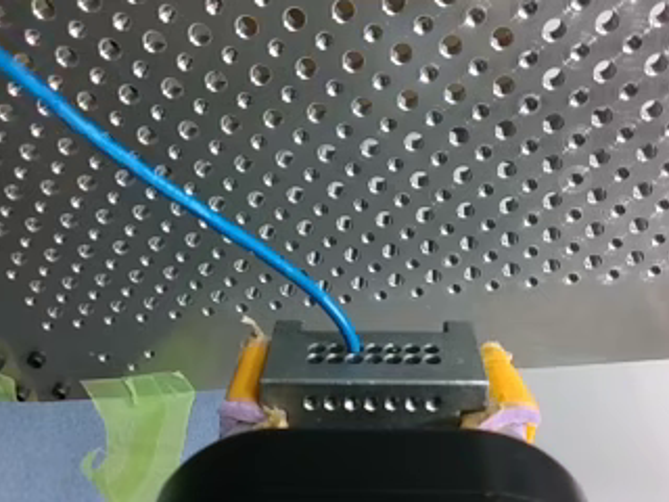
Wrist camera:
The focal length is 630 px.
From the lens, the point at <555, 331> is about thirty-four centimetres away.
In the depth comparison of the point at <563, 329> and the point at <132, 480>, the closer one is the point at <563, 329>.
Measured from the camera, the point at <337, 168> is twenty-nine centimetres away.
